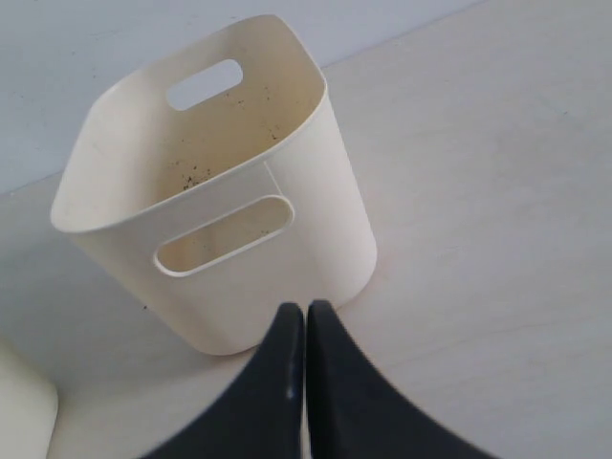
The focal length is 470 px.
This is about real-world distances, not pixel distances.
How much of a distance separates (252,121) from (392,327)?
26.6 centimetres

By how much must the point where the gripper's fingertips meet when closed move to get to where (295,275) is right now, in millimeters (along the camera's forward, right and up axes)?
(171, -5, -8)

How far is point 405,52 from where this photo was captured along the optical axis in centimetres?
59.5

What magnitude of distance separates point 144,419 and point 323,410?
287 mm

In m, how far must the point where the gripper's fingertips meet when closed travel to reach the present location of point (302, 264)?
0.17

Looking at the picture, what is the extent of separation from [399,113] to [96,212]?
1.016ft

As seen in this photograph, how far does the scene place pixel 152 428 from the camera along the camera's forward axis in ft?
1.03

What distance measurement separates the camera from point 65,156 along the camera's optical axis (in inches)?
28.55

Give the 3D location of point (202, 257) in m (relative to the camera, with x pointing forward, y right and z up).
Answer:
(0.428, -0.093, -0.043)

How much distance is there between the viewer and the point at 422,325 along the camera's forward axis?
11.62 inches

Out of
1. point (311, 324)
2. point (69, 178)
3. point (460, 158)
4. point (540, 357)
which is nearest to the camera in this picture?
point (311, 324)

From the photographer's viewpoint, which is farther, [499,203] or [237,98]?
[237,98]

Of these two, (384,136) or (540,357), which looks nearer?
(540,357)

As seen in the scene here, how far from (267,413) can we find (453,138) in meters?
0.39

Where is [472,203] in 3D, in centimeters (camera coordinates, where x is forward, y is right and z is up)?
(35.6, 12.7, 0.6)

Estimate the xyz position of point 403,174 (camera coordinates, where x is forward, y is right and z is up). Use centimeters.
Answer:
(41.3, 8.6, 3.2)

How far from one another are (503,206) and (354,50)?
38.2cm

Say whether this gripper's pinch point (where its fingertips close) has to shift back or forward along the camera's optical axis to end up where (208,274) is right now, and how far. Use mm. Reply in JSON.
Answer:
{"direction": "forward", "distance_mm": 151}

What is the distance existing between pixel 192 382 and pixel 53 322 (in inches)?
7.79

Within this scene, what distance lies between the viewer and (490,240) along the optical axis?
32.4cm

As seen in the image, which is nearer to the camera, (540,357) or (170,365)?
(540,357)

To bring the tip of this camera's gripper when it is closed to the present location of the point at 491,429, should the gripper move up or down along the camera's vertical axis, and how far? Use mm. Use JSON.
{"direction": "down", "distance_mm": 78}

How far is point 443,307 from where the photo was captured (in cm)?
29.9

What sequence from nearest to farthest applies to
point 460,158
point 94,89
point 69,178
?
point 69,178
point 460,158
point 94,89

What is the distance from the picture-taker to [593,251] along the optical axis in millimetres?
290

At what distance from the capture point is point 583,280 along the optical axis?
0.28 m

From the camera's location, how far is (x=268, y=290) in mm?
293
